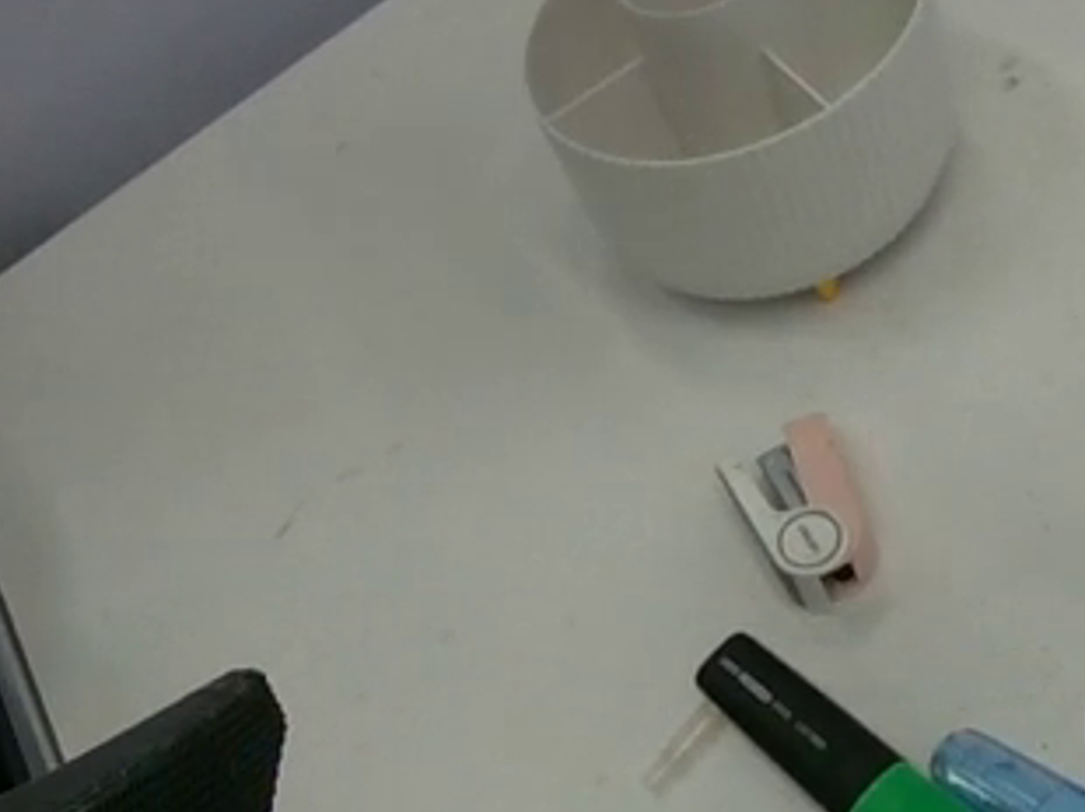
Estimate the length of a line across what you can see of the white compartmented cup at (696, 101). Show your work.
Actual size ≈ 13.5 cm
Edges: (549, 139), (936, 42)
Size in the image = √((936 - 549)² + (139 - 42)²) = 399 px
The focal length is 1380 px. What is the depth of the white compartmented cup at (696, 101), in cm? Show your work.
Distance = focal length · actual size / size in the image = 1380 · 13.5 / 399 = 46.7 cm
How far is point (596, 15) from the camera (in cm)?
51.7
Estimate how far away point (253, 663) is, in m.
0.515
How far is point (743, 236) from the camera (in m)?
0.477
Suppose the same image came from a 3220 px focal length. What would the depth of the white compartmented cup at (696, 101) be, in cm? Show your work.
Distance = focal length · actual size / size in the image = 3220 · 13.5 / 399 = 108.9 cm
